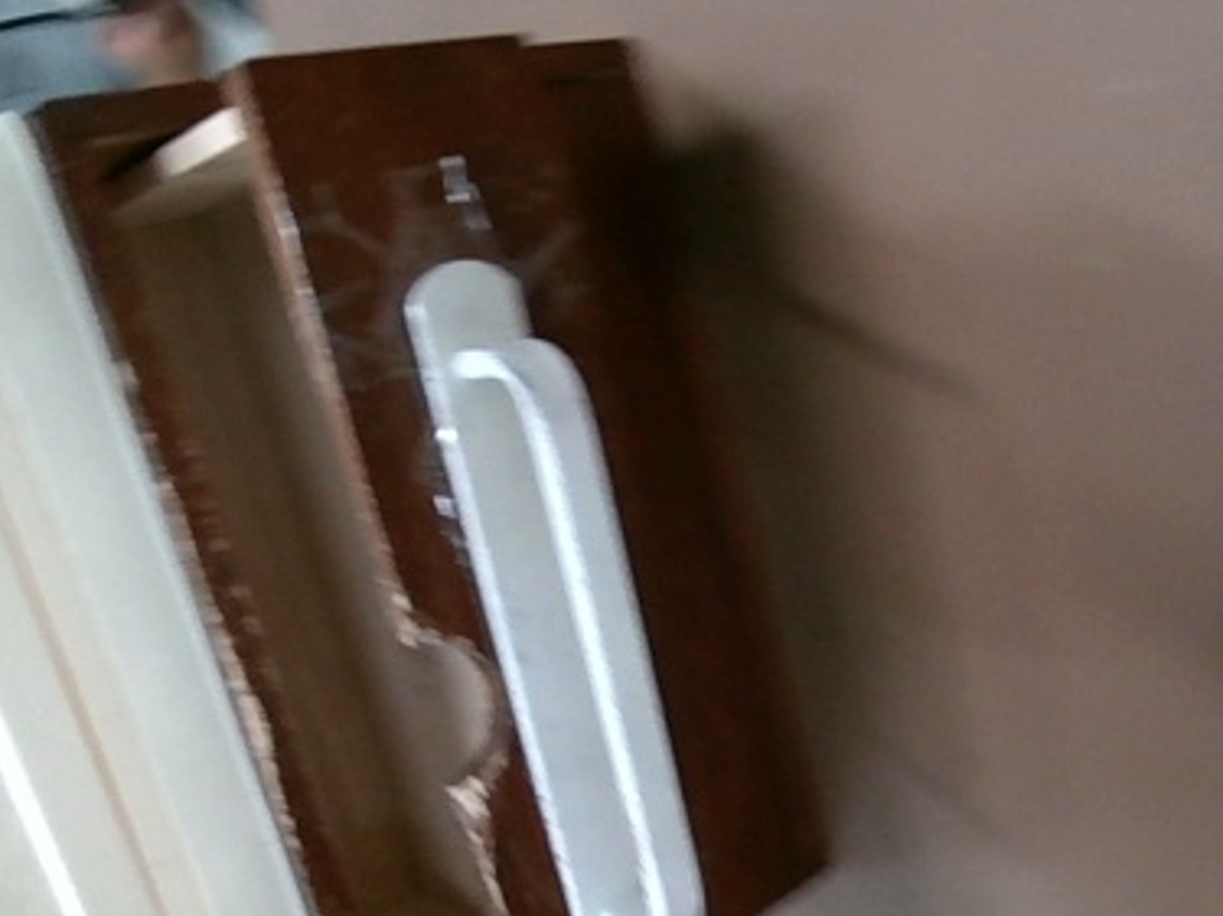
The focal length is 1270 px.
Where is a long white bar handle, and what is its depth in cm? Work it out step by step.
Location: (559, 656)
Opposite edges: (496, 645), (637, 605)
Apparent span = sqrt((637 - 496)^2 + (645 - 605)^2) = 147 px
Actual span ≈ 3.9 cm
Distance = focal length * actual span / apparent span = 1270 * 3.9 / 147 = 33.7 cm
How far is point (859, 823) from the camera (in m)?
0.537
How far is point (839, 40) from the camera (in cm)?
38.4
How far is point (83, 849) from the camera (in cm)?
38.5
